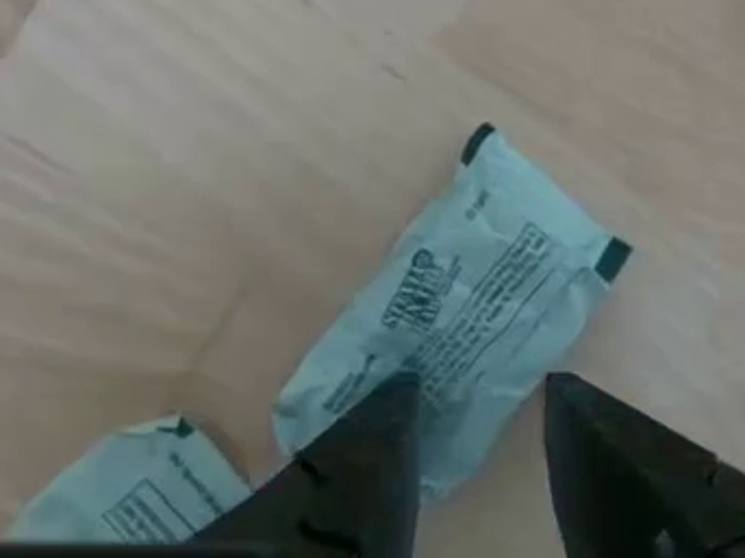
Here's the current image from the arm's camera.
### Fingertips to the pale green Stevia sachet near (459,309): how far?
1.5 centimetres.

